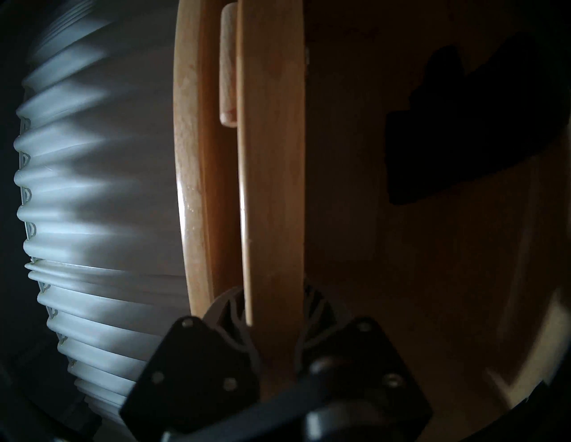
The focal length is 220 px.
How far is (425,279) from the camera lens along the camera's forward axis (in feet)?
0.79

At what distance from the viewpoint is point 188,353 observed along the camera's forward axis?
0.06 meters

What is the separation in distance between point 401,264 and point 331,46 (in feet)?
1.17

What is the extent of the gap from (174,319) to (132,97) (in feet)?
3.45

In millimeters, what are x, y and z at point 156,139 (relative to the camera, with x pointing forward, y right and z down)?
(887, -547, -350)

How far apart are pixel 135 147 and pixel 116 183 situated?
204 mm

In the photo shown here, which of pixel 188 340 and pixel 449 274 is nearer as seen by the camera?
pixel 188 340

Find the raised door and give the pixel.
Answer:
(271, 154)

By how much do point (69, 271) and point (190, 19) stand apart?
5.082ft

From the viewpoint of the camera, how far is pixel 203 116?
3.59 inches

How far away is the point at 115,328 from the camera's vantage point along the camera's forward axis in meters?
1.05

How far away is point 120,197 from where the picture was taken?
0.95 m

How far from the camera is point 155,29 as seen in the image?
0.77 metres

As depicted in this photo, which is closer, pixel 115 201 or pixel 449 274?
pixel 449 274

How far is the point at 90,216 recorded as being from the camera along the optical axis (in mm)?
972

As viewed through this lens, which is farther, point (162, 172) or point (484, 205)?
point (162, 172)

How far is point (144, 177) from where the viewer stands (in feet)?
3.04

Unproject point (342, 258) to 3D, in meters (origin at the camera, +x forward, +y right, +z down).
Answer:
(0.366, 0.103, 0.066)
